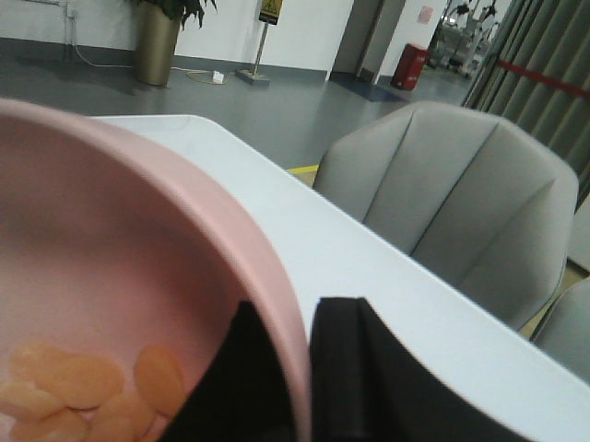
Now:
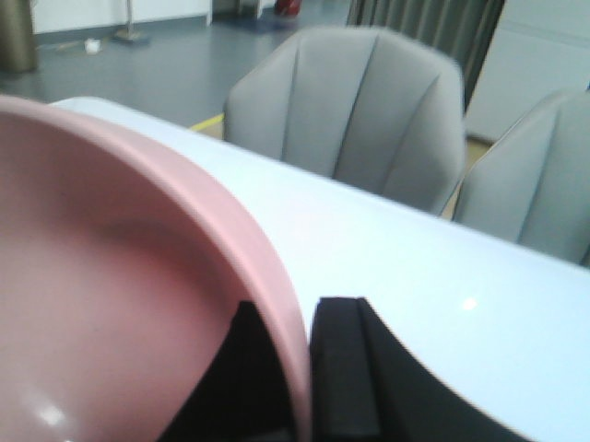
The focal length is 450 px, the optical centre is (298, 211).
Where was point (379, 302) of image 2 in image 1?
hidden
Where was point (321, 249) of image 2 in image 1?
hidden
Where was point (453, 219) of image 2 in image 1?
[531, 339]
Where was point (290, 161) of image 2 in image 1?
[371, 227]
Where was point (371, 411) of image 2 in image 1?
on the gripper
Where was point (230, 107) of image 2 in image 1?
[328, 160]
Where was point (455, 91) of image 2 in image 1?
[568, 202]
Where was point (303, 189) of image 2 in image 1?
[379, 259]
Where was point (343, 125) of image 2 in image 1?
[435, 206]
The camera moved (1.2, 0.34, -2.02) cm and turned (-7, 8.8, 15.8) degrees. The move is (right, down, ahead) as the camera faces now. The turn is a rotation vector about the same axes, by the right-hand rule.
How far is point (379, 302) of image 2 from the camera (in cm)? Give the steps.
Same point in image 1: hidden, so can't triangulate
Depth: about 47.9 cm
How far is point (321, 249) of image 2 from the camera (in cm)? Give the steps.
Same point in image 1: hidden, so can't triangulate
Depth: about 54.3 cm
